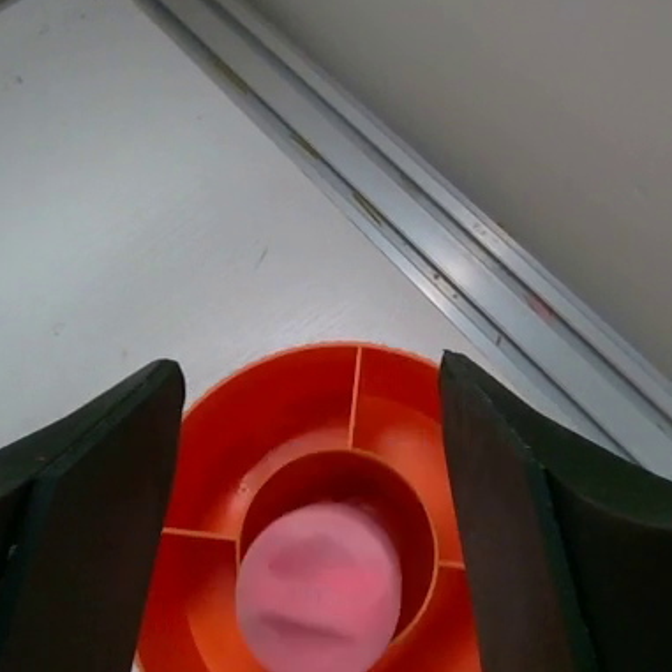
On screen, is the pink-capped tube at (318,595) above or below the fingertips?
Below
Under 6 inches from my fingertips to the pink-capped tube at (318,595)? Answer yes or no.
Yes
